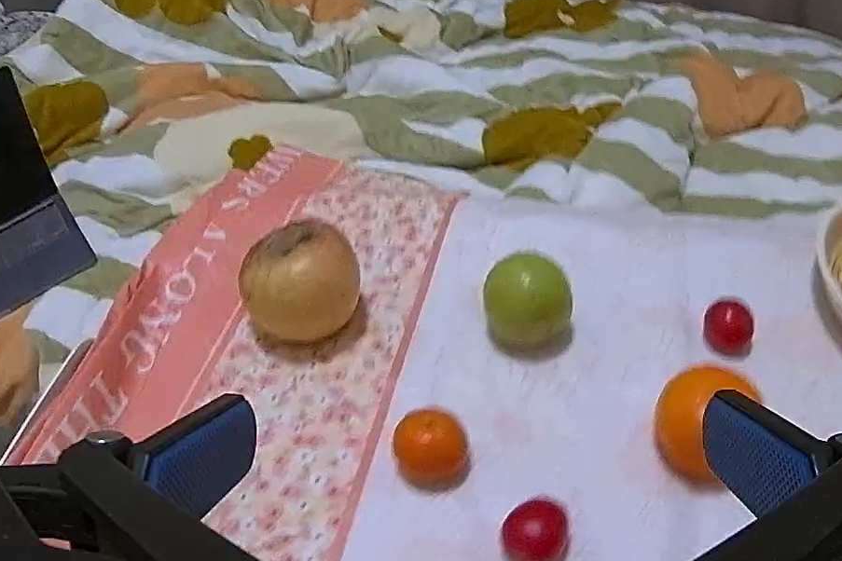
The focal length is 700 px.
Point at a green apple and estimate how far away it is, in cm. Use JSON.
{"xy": [528, 296], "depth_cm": 38.6}
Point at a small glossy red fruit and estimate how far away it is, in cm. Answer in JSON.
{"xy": [533, 536], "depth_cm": 29.0}
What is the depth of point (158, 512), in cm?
7.7
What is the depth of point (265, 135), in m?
0.89
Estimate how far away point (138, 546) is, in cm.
6.9
